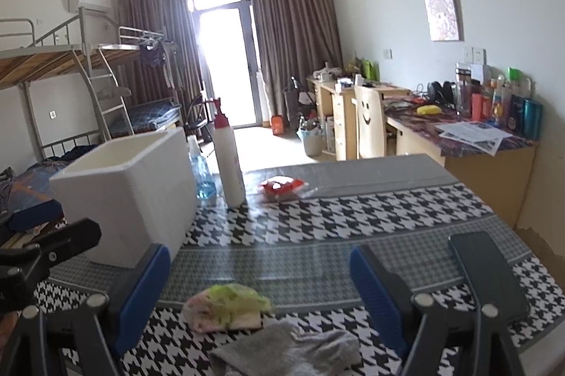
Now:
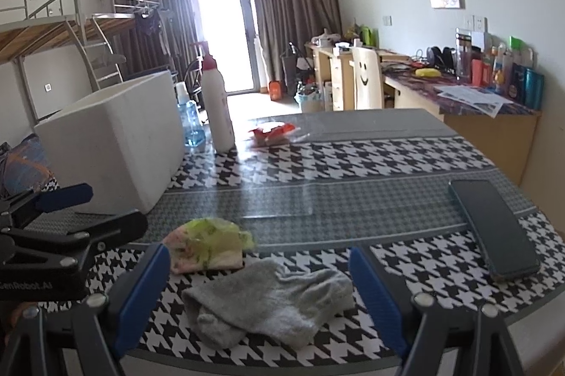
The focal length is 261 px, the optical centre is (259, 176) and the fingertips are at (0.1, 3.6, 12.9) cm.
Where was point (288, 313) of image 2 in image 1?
[304, 369]
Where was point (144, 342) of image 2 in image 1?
out of view
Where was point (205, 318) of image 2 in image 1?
[232, 375]
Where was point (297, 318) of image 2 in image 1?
[312, 373]
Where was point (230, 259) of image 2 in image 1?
[250, 320]
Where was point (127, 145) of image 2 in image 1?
[146, 209]
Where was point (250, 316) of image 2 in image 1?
[271, 372]
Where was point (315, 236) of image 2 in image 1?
[325, 297]
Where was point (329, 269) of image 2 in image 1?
[338, 329]
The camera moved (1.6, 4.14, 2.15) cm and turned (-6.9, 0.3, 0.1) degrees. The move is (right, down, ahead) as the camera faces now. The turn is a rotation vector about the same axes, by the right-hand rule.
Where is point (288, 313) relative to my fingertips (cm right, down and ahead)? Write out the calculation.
In image 1: (304, 369)
Lens distortion: too large to triangulate
Estimated depth ≈ 17.2 cm
Right of the camera ≈ 2.2 cm
Down from the camera ≈ 10.1 cm
From the fingertips = (right, down, depth) - fingertips = (2.2, 10.1, 17.2) - (0.1, 3.6, 12.9) = (2.1, 6.5, 4.3) cm
Would closing now pinch that exact spot? no
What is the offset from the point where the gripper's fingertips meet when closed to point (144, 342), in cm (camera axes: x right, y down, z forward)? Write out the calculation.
In image 1: out of view, so can't triangulate
Estimated depth ≈ 16.7 cm
Right of the camera ≈ -9.4 cm
Down from the camera ≈ 13.7 cm
From the fingertips = (right, down, depth) - fingertips = (-9.4, 13.7, 16.7) - (0.1, 3.6, 12.9) = (-9.5, 10.1, 3.8) cm
Would closing now pinch that exact spot? no
